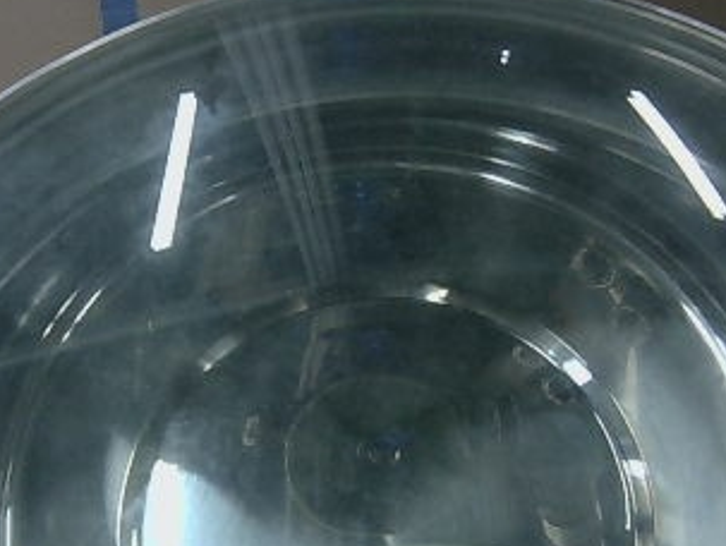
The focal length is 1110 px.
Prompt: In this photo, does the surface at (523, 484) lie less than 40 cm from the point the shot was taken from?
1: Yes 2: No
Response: 1

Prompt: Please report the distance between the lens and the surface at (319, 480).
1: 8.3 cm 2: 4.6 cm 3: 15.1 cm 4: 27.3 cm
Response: 4

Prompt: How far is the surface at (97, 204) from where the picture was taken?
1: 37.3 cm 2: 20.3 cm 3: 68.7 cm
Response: 2

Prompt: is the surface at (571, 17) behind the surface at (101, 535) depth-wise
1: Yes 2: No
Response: 2

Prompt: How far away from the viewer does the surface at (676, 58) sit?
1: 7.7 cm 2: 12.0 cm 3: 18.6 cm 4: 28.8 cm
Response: 3

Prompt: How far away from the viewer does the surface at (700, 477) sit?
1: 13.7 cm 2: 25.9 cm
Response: 2

